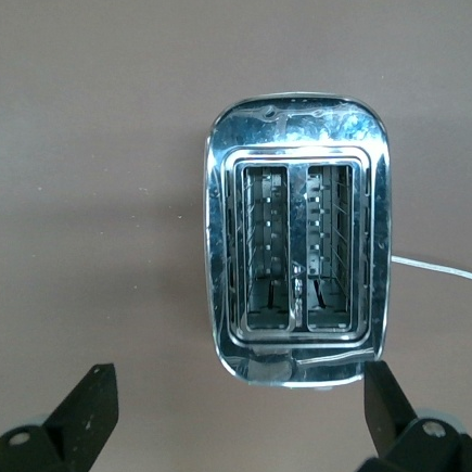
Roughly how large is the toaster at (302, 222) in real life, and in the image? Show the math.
Actual span ~ 24.5 cm
Edge pixels: (302, 93), (302, 386)
Apparent span = 386 - 93 = 293 px
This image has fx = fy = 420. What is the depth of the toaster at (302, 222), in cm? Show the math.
Depth = focal length * actual span / apparent span = 420 * 24.5 / 293 = 35.1 cm
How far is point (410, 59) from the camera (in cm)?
49.4
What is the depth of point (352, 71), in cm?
49.8
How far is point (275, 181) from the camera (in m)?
0.441
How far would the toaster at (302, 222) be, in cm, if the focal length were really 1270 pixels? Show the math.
Depth = focal length * actual span / apparent span = 1270 * 24.5 / 293 = 106.2 cm
